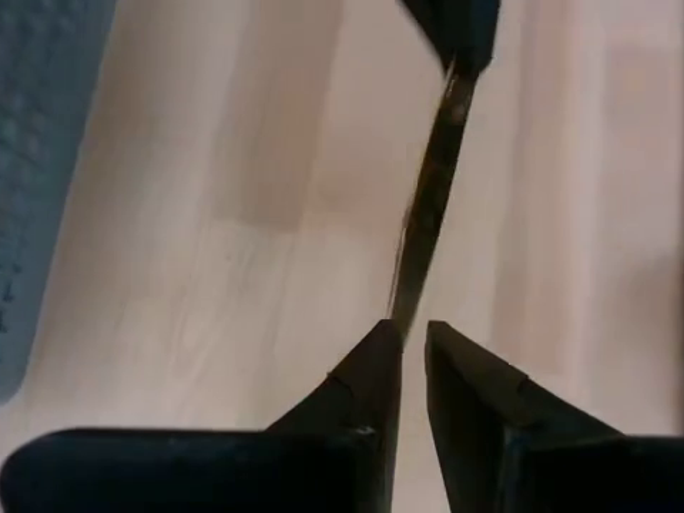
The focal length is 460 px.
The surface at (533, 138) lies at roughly 230 millimeters from the camera.
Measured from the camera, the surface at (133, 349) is 195 millimeters away.
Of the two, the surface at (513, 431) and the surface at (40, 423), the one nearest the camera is the surface at (513, 431).
